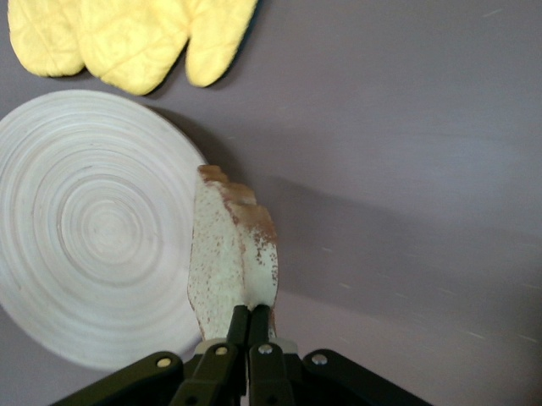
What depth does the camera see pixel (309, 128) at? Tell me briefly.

I'd estimate 32.1 cm.

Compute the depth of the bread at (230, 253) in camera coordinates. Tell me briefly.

I'd say 15.4 cm.

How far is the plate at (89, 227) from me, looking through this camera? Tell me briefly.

Its depth is about 35.6 cm.

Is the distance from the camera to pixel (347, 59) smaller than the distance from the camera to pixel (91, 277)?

yes

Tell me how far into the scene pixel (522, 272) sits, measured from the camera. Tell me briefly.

About 31.1 cm from the camera.

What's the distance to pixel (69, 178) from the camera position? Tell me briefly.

Close to 34.8 cm.

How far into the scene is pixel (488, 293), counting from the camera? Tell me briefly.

About 32.0 cm.

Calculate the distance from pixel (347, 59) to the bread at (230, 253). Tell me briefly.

Straight line: 23.6 cm.

